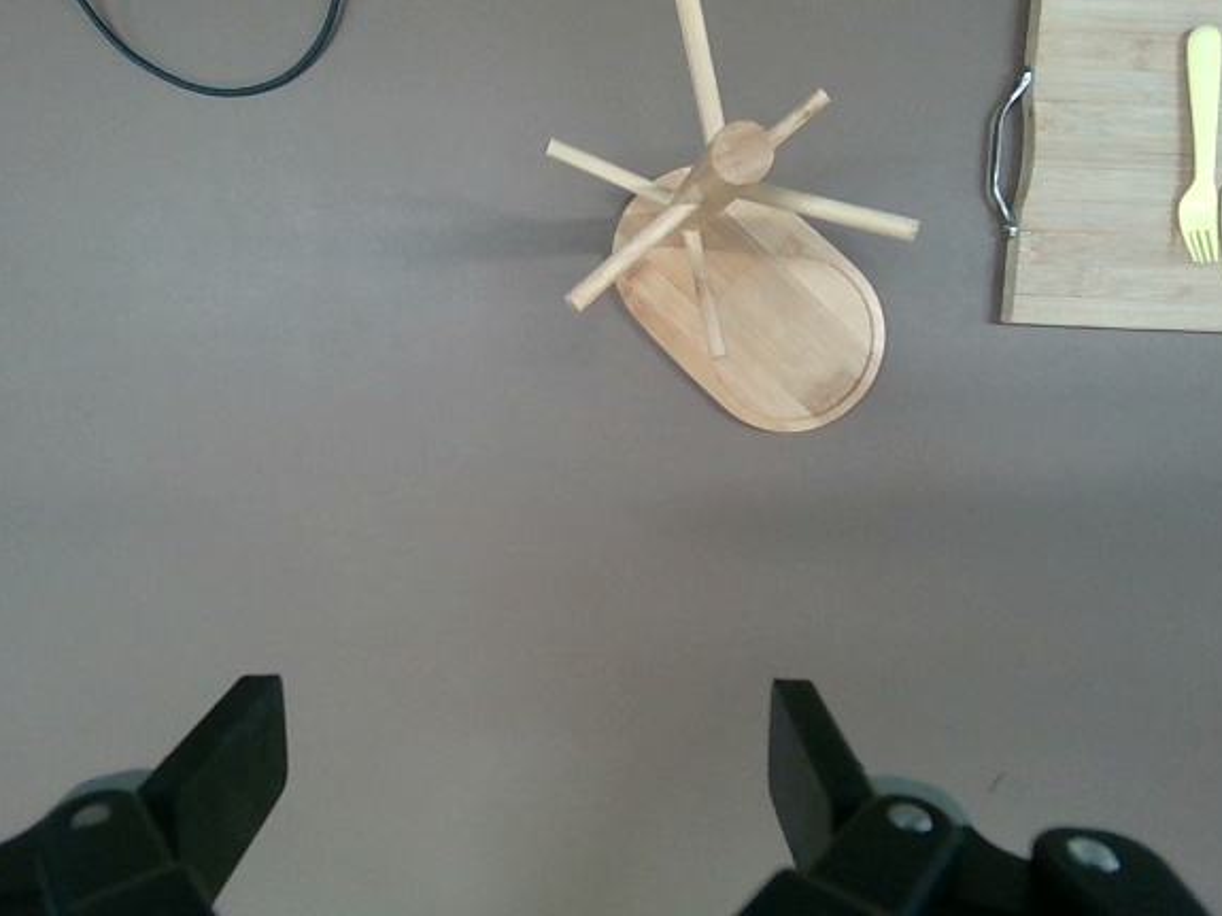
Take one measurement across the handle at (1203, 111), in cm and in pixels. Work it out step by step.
Real size ≈ 10.0 cm
Edge pixels: (1203, 26), (1203, 177)
Size in pixels = 177 - 26 = 151 px
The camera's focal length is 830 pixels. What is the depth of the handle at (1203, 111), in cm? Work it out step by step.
Distance = focal length · real size / size in pixels = 830 · 10.0 / 151 = 55.0 cm
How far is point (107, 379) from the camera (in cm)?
61.4
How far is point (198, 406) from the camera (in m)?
0.616
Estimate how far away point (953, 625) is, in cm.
62.8
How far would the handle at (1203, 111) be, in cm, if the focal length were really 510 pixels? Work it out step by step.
Distance = focal length · real size / size in pixels = 510 · 10.0 / 151 = 33.8 cm
